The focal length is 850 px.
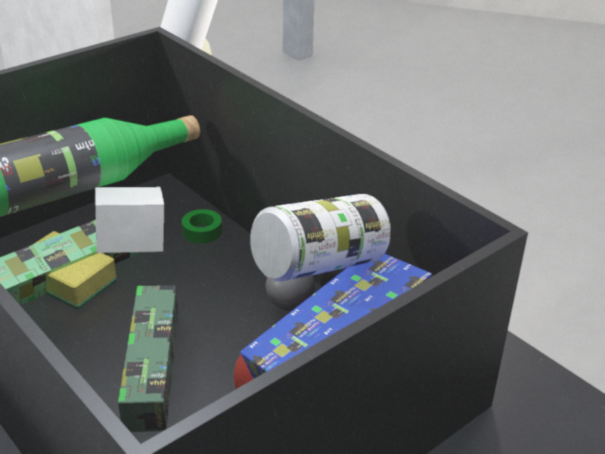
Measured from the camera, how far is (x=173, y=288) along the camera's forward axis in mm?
950

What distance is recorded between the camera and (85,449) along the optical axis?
0.618 metres

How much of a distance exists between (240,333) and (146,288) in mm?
117

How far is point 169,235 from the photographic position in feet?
3.625

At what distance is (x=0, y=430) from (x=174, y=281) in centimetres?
27.4

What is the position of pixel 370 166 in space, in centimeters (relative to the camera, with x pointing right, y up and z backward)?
(7.0, 6.2, -86.8)

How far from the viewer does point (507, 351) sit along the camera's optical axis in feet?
3.092

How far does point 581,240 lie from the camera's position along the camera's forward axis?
2258mm

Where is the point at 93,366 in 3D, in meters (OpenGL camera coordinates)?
(-0.224, -0.149, -0.907)

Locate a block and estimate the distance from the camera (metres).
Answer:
[129,219], 0.968 metres

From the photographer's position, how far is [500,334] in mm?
809

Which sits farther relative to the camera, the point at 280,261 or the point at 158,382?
the point at 158,382

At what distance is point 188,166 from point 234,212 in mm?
108

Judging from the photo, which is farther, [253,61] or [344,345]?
[253,61]

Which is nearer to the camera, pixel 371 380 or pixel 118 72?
pixel 371 380

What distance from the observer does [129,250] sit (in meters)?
0.983

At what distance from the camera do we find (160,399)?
2.669 ft

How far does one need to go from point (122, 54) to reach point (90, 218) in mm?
221

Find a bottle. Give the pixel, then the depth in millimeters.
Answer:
[80, 158], 949 millimeters
